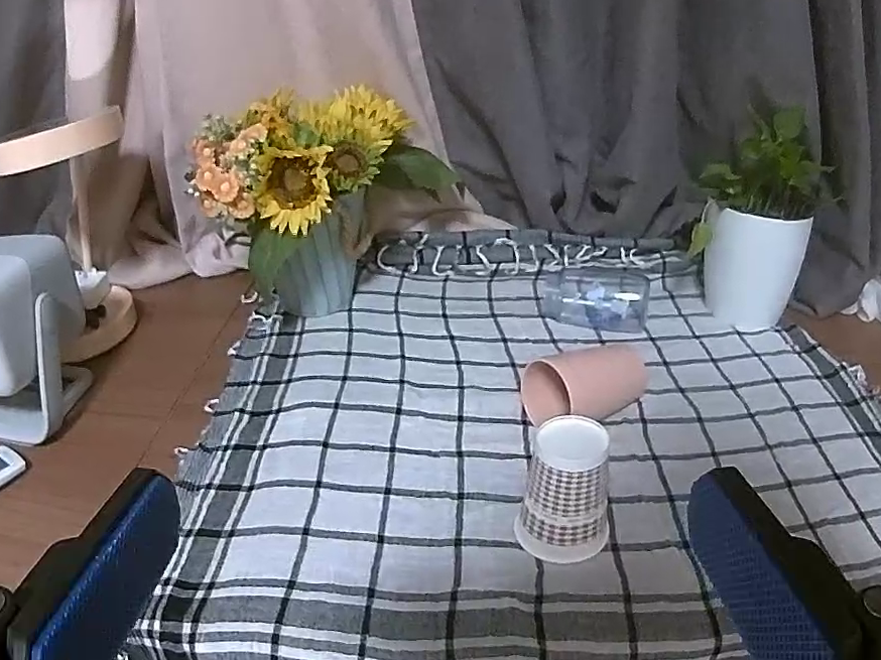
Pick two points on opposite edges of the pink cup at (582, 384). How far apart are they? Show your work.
Physical size ~ 12.1 cm
Edges: (521, 392), (646, 376)
Size in the image = sqrt((646 - 521)**2 + (392 - 376)**2) = 126 px
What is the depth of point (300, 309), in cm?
77.3
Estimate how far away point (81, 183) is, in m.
0.77
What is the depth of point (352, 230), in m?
0.74
